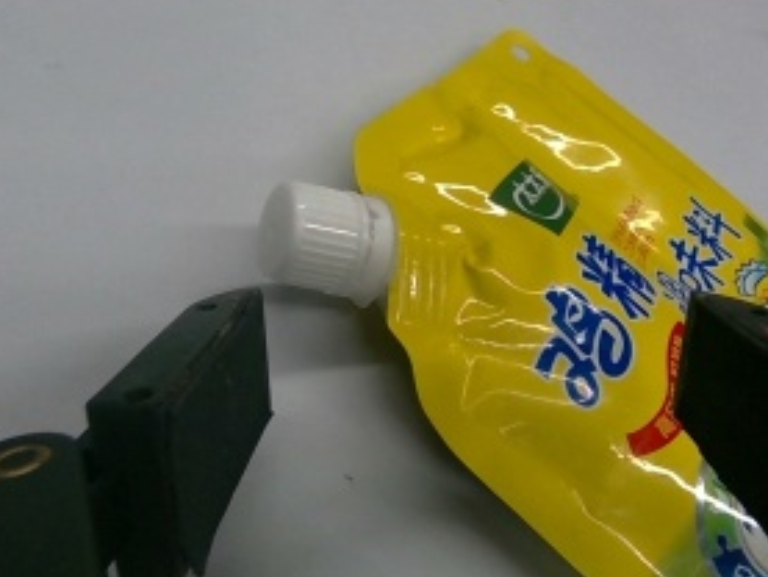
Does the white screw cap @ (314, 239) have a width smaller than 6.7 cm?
yes
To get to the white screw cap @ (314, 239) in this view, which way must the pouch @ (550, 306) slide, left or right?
left
